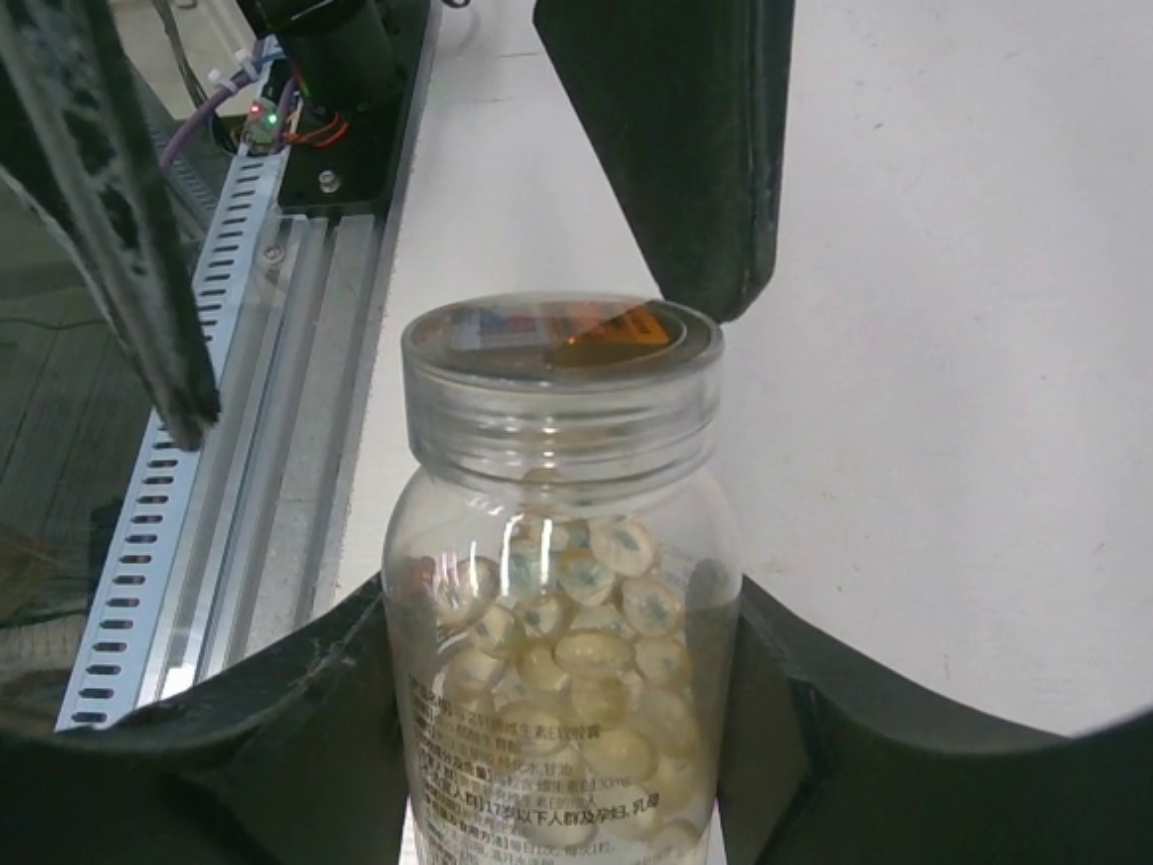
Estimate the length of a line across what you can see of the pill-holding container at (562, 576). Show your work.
Actual size ≈ 4.8 cm
Edge pixels: (389, 623), (735, 623)
Apparent size = 735 - 389 = 346 px
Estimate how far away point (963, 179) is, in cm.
40.6
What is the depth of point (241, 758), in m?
0.062
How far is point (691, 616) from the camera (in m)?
0.099
